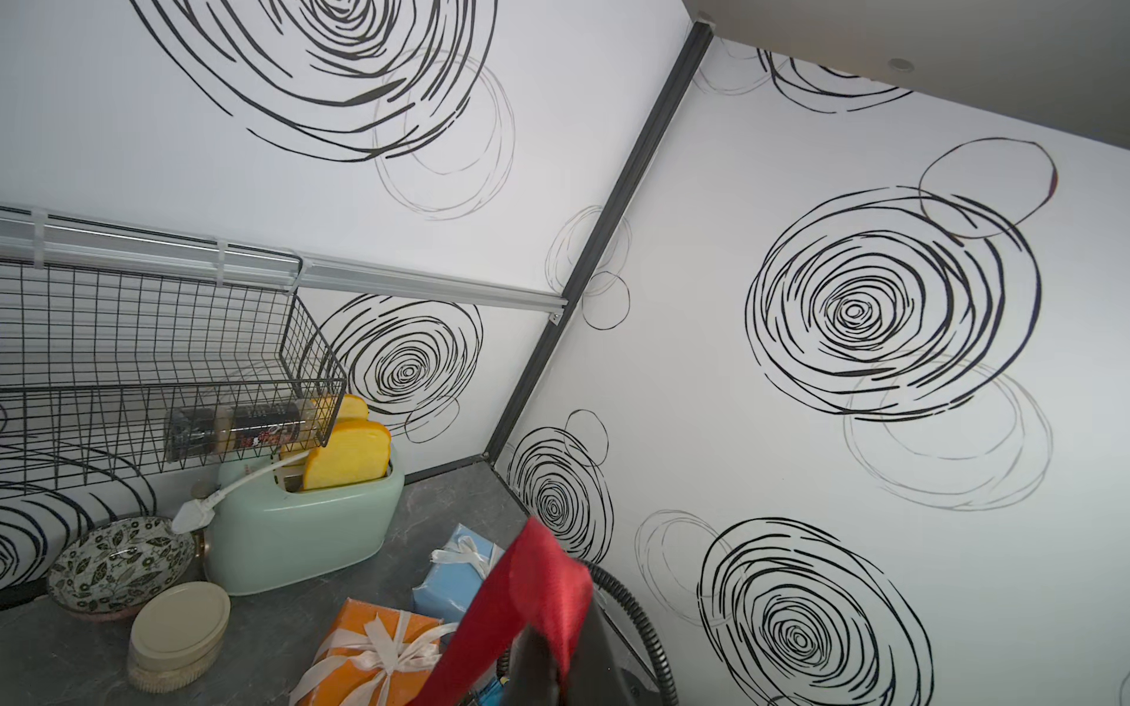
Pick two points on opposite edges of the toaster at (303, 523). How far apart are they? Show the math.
Actual size ≈ 15.2 cm
Edge pixels: (289, 475), (319, 574)
Apparent size = √((319 − 289)² + (574 − 475)²) = 103 px
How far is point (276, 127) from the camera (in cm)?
39.0
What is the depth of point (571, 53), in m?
0.554
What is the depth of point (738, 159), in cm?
67.3
